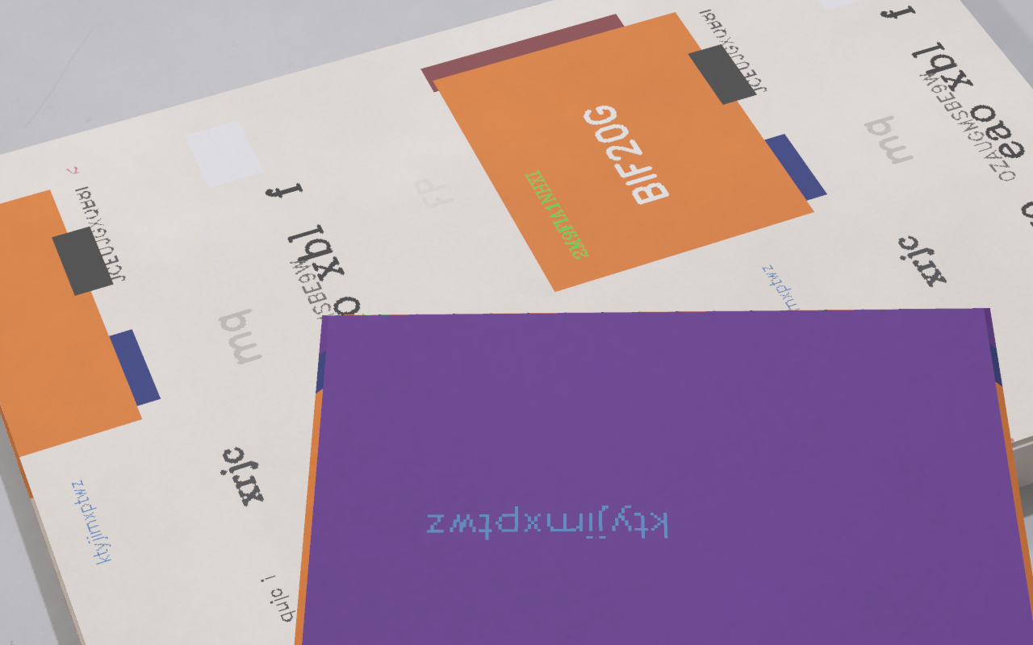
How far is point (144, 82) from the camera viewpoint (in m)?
0.58

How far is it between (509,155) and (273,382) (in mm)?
78

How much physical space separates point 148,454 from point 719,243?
0.12 metres

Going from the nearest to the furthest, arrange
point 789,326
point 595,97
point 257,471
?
point 789,326
point 257,471
point 595,97

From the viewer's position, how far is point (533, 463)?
242mm

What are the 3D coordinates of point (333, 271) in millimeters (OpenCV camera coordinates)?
(-37, -10, 518)

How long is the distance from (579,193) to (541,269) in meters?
0.02

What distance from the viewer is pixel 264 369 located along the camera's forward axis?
0.50m

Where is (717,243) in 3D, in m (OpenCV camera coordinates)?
(0.041, -0.016, 0.521)

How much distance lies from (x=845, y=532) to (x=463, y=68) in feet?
1.10

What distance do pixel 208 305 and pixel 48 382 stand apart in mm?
36

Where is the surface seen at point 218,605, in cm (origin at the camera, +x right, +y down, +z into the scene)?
(-5.3, 5.1, 46.1)

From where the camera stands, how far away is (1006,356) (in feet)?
1.63

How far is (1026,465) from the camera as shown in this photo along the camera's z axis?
488 mm

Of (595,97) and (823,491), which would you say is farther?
(595,97)

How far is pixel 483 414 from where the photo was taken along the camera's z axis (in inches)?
9.70

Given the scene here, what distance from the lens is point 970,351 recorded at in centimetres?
25.0

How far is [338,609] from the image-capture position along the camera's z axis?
0.23 m

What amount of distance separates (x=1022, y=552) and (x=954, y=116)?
0.32m

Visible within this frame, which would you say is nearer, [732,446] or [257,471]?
[732,446]

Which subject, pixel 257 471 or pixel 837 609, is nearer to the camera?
pixel 837 609

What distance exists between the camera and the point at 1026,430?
484 mm

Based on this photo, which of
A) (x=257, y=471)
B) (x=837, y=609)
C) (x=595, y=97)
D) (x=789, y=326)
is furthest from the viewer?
(x=595, y=97)
